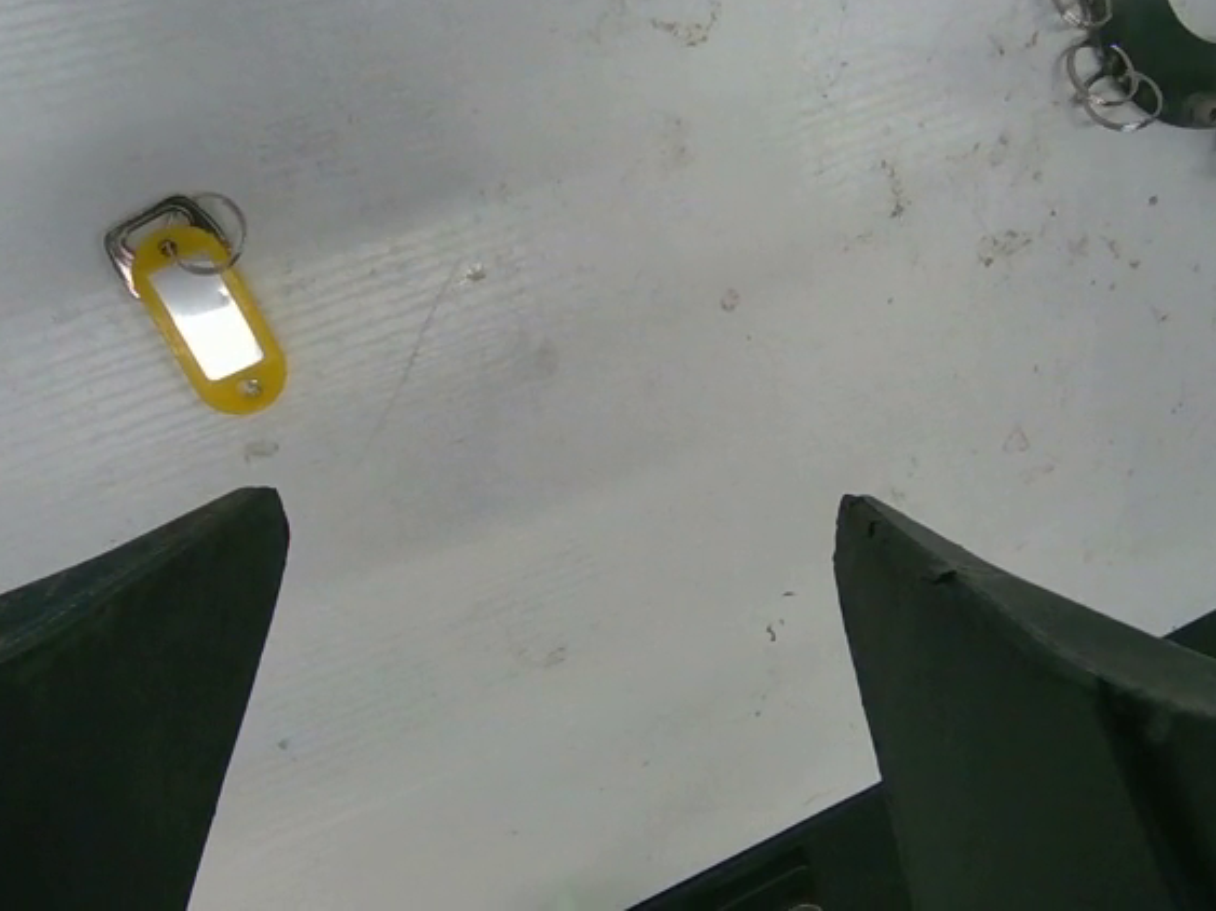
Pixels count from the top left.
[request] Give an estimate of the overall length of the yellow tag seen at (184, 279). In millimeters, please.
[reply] 48 mm
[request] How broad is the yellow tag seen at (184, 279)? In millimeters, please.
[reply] 21 mm
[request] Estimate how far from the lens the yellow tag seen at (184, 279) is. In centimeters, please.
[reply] 21.5 cm
